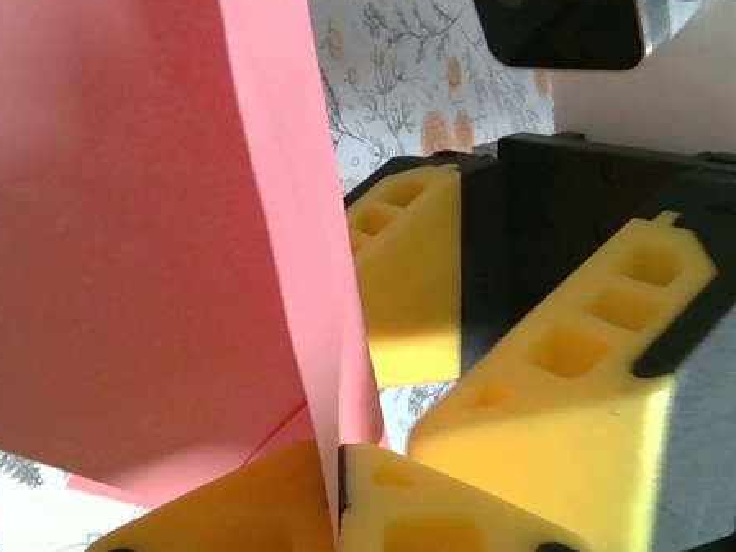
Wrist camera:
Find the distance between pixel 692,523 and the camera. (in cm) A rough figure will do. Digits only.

11

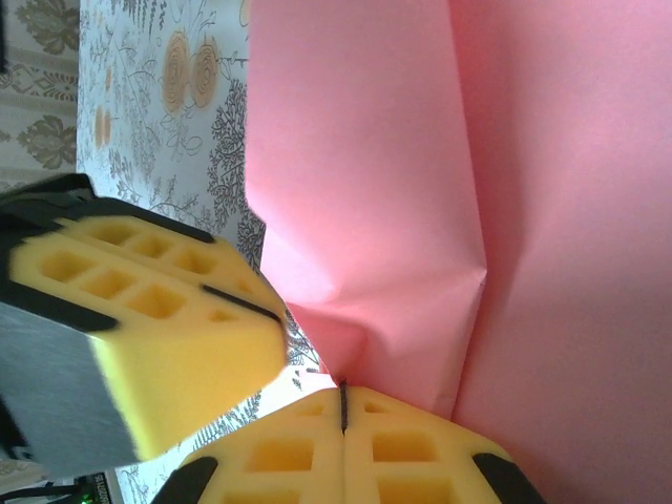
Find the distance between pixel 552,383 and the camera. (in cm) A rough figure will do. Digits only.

7

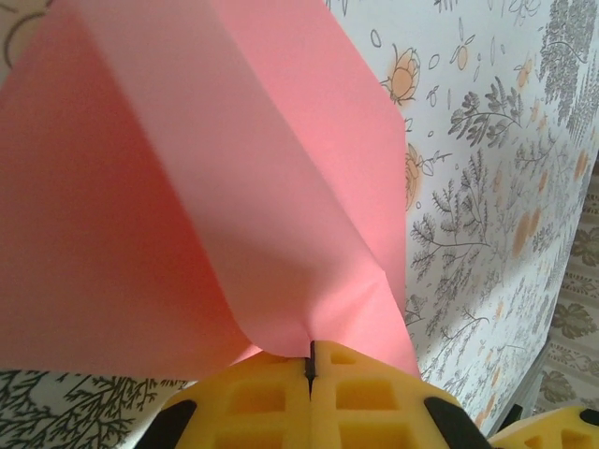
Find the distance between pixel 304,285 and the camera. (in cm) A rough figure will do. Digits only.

10

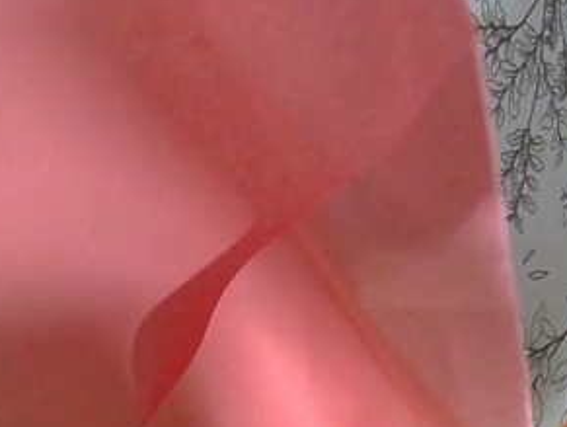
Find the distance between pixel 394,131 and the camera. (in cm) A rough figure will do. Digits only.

12

